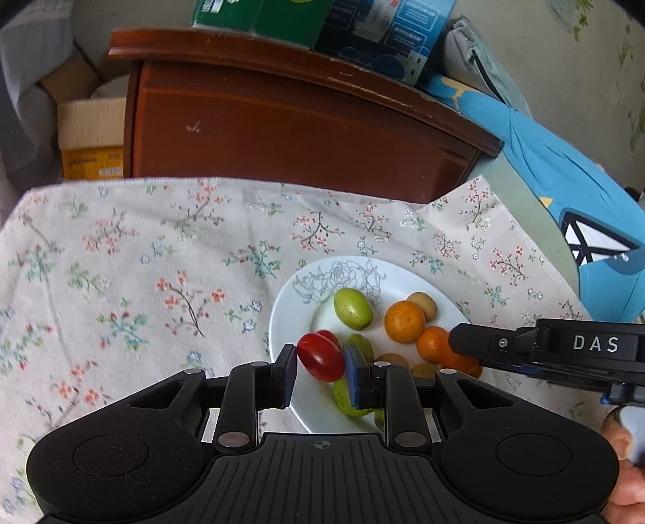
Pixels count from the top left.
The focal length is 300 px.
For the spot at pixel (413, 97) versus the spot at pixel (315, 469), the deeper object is the spot at pixel (413, 97).
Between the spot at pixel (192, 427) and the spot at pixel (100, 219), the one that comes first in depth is the spot at pixel (192, 427).
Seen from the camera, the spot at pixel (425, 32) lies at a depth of 39.3 cm.
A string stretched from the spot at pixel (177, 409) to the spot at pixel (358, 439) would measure 4.7 cm.
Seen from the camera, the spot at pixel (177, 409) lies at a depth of 6.6 cm.
